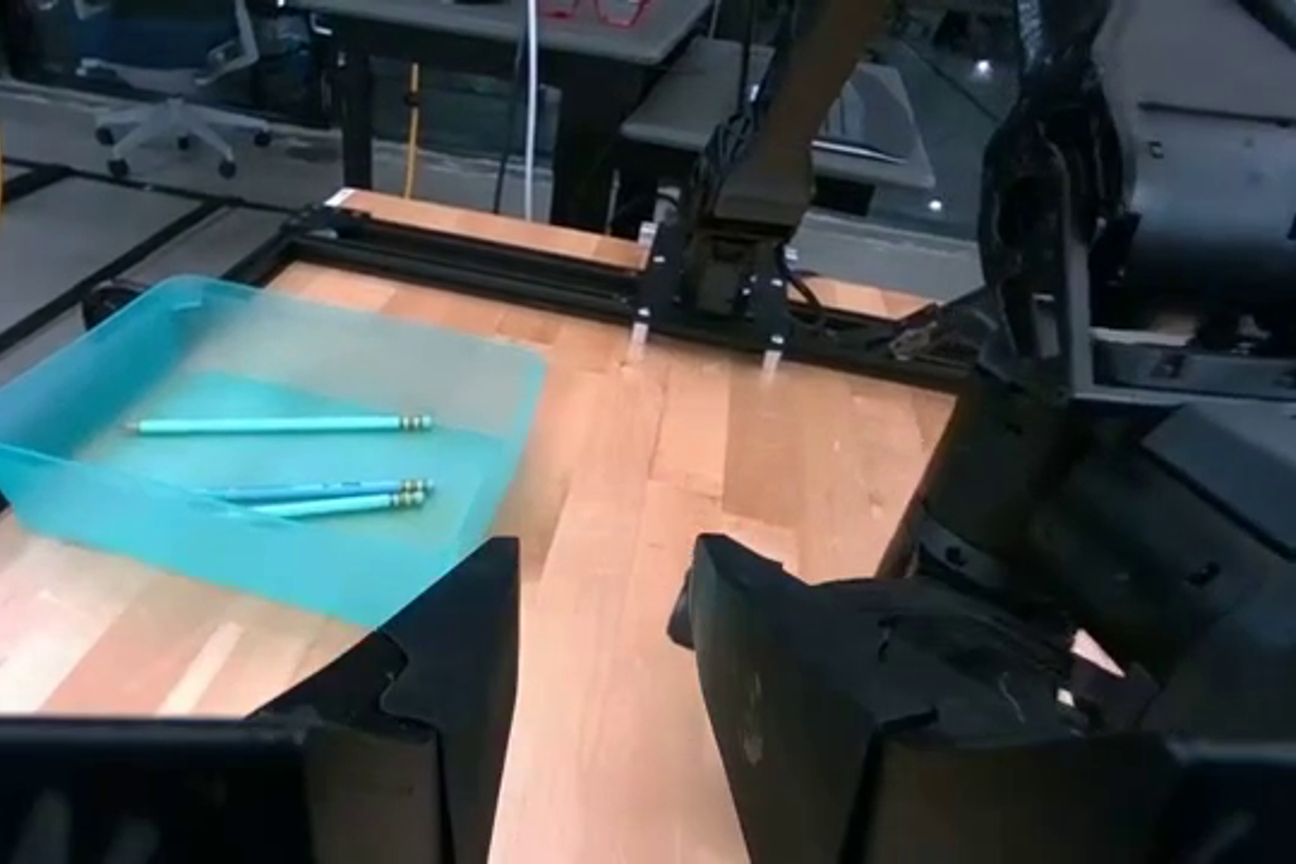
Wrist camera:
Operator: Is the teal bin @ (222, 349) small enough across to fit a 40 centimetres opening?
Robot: Yes
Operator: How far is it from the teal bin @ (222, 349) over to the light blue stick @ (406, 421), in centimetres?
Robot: Roughly 14 centimetres.
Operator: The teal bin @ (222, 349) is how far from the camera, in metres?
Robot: Roughly 0.53 metres from the viewpoint.
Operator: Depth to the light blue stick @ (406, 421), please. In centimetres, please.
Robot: I'd say 51 centimetres.
